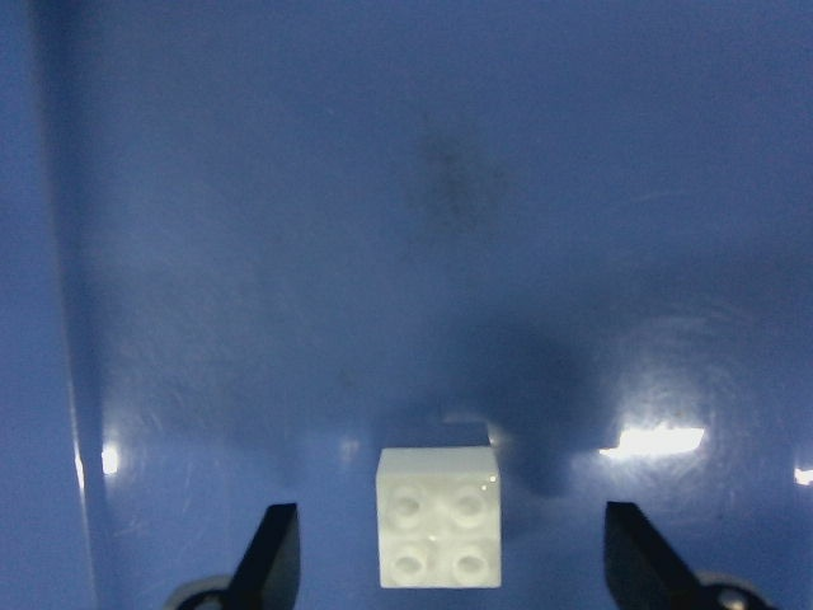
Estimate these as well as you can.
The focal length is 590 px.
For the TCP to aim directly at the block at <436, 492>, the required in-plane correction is 0.005 m left and 0.008 m up.
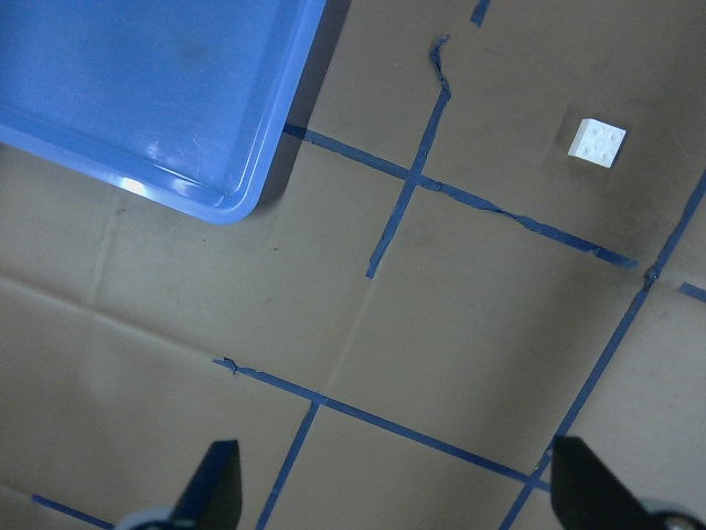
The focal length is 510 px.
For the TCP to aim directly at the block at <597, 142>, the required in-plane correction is 0.188 m right and 0.135 m up.
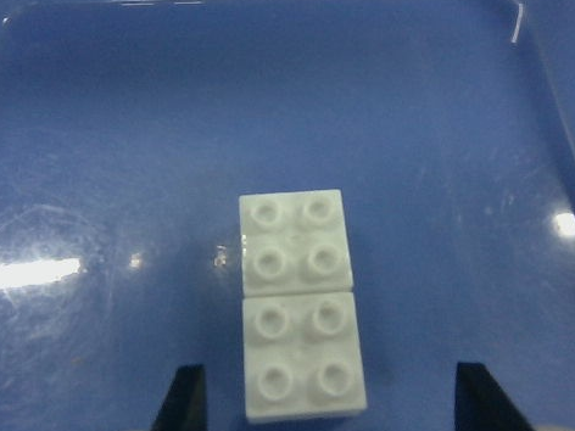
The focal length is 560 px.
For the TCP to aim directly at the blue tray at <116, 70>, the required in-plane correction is 0.079 m left and 0.098 m up.
